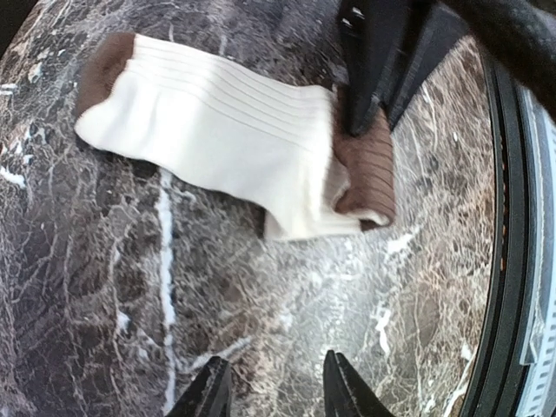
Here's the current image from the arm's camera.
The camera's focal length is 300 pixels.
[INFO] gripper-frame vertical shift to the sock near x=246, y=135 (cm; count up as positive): 6
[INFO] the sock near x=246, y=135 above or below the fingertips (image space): above
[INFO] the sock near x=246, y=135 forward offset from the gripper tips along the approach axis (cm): 9
